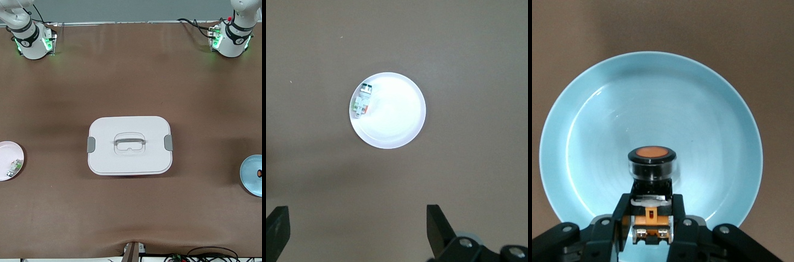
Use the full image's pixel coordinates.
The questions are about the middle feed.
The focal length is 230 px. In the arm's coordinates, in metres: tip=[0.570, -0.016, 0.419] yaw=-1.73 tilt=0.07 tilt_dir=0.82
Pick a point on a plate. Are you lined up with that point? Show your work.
Plate: pixel (398, 121)
Where the gripper would land: (377, 135)
Gap right in the image ≈ 0.053 m
Gap up in the image ≈ 0.036 m
Image right, in the arm's axes = (cos(yaw), sin(yaw)) = (cos(-1.73), sin(-1.73)) = (-0.159, -0.987)
Image up, in the arm's axes = (-sin(yaw), cos(yaw)) = (0.987, -0.159)
Move = gap right × image right + gap up × image up = 0.053 × (-0.159, -0.987) + 0.036 × (0.987, -0.159) = (0.027, -0.058) m
Goal = tip + move = (0.570, -0.016) + (0.027, -0.058) = (0.597, -0.074) m
Length of the move = √(0.027² + (-0.058)²) = 0.064 m
Lined up (within 0.02 m)? 0.064 ≥ 0.02, so no
